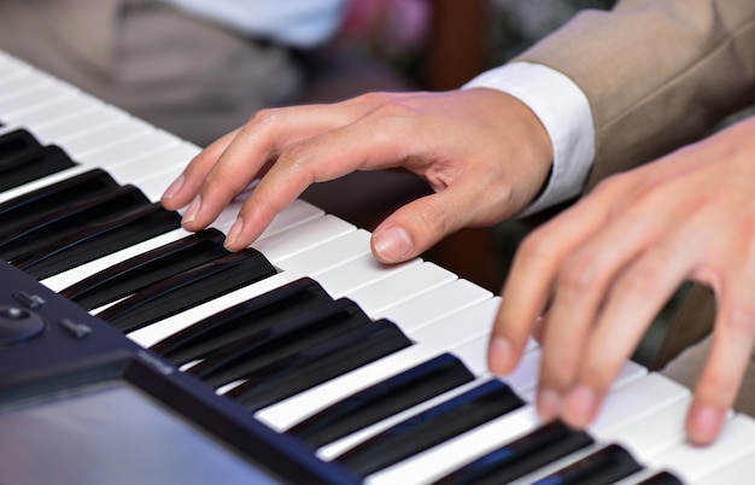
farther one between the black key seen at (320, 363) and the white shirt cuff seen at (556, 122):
the white shirt cuff
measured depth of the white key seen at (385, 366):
32.5 inches
